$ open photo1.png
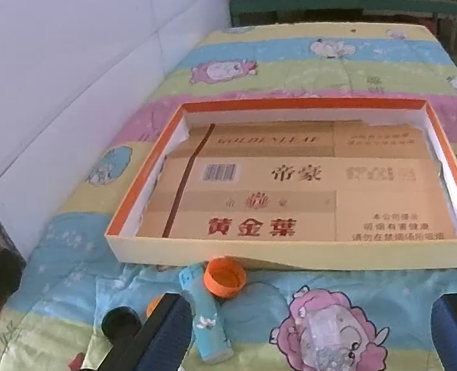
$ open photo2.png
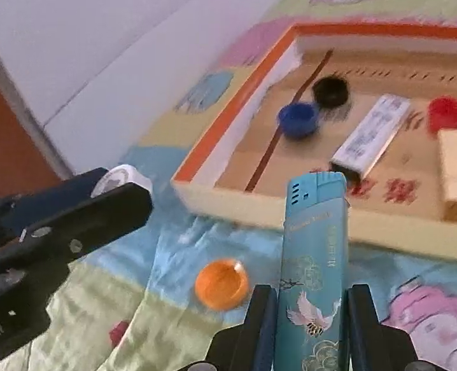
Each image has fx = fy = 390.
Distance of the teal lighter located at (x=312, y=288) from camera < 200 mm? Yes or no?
yes
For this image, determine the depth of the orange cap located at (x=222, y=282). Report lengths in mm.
226 mm
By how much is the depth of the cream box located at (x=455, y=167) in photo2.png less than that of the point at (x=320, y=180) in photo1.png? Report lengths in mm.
158 mm
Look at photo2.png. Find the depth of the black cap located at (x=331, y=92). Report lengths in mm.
301 mm
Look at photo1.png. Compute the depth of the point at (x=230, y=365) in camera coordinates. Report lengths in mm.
243 mm
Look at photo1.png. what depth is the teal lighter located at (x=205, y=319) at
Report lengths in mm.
263 mm
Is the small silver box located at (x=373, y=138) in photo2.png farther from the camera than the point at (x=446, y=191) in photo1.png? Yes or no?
no
